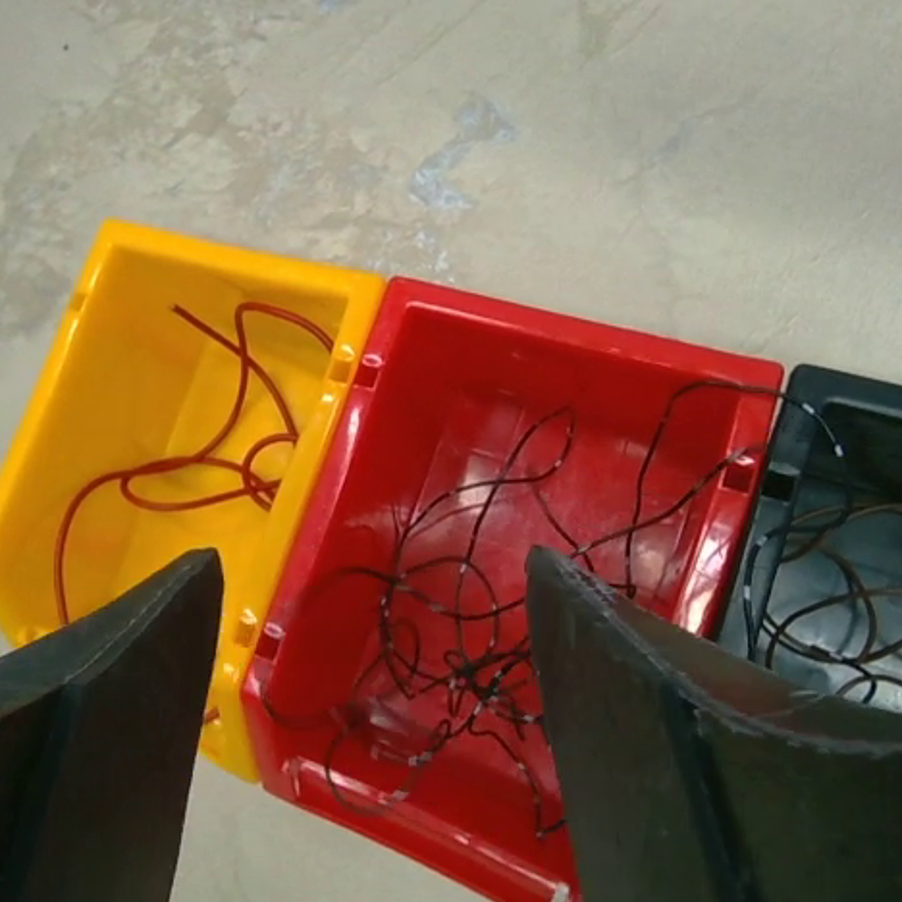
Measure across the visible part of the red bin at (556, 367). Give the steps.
True size ≈ 17.8 cm
Opposite edges: (403, 851), (601, 324)
Size in the image = √((601 - 403)² + (851 - 324)²) = 563 px
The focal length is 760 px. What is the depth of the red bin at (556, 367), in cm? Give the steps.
Depth = focal length · true size / size in the image = 760 · 17.8 / 563 = 24.0 cm
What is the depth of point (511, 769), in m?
0.274
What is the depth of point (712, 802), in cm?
6.8
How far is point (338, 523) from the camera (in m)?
0.240
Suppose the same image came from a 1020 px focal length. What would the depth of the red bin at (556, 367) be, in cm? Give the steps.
Depth = focal length · true size / size in the image = 1020 · 17.8 / 563 = 32.2 cm
